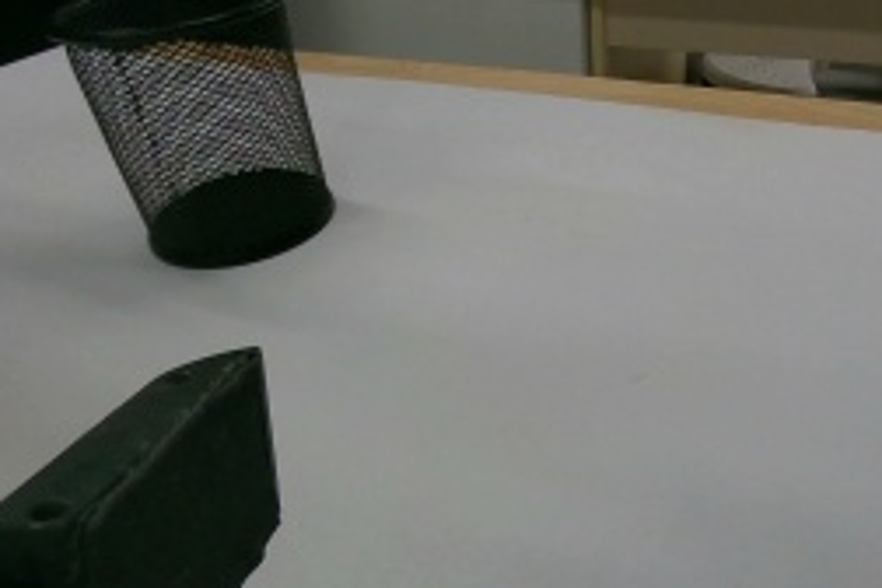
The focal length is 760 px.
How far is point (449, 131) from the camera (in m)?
0.421
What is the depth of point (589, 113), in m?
0.425
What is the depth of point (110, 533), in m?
0.062
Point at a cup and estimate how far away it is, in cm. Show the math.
Location: (176, 43)
Edge pixels: (106, 141), (301, 97)
Span in the image = sqrt((301 - 106)^2 + (141 - 97)^2) = 200 px
Actual span ≈ 7.6 cm
Depth = focal length * actual span / span in the image = 760 * 7.6 / 200 = 28.9 cm
